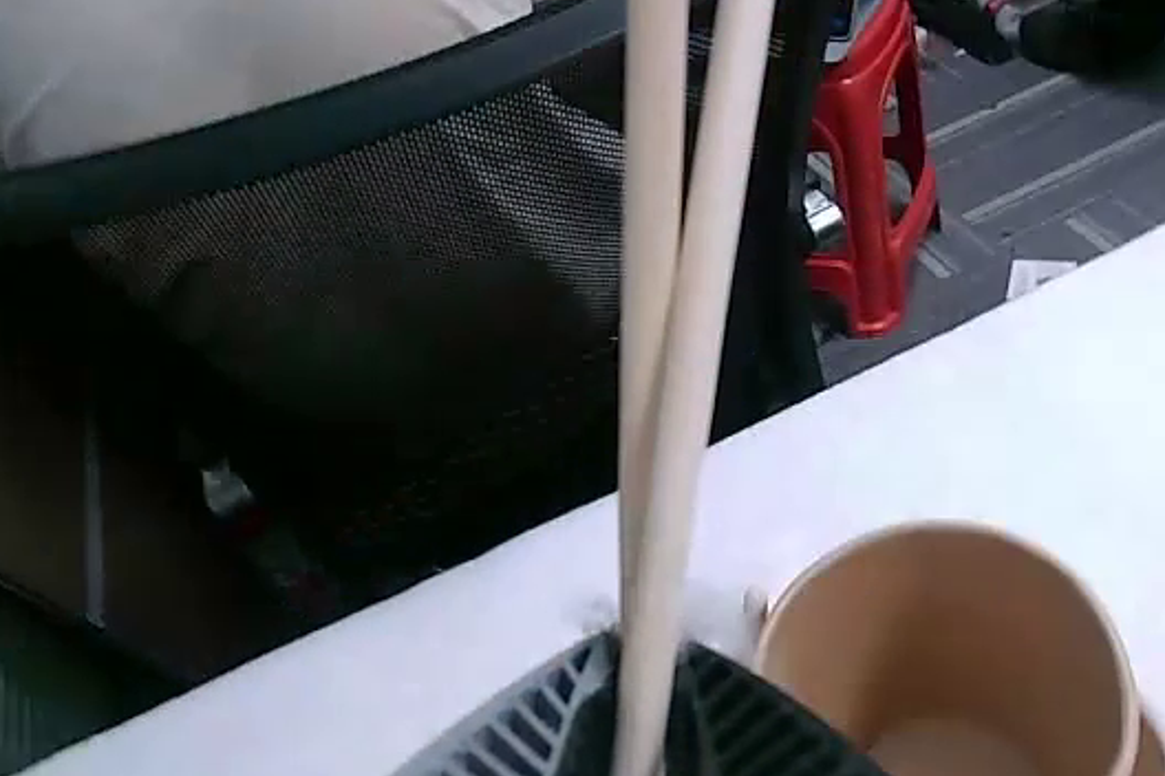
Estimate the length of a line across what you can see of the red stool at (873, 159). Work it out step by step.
Actual size ≈ 33.3 cm
Opposite edges: (870, 334), (876, 12)
Apparent size = sqrt((876 - 870)^2 + (334 - 12)^2) = 322 px
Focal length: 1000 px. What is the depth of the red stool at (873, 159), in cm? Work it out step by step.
Depth = focal length * actual size / apparent size = 1000 * 33.3 / 322 = 103.4 cm
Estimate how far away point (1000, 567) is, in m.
0.215
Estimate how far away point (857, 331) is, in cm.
111.5
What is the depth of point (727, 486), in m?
0.422
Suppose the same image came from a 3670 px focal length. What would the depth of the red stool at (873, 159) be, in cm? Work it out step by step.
Depth = focal length * actual size / apparent size = 3670 * 33.3 / 322 = 379.5 cm
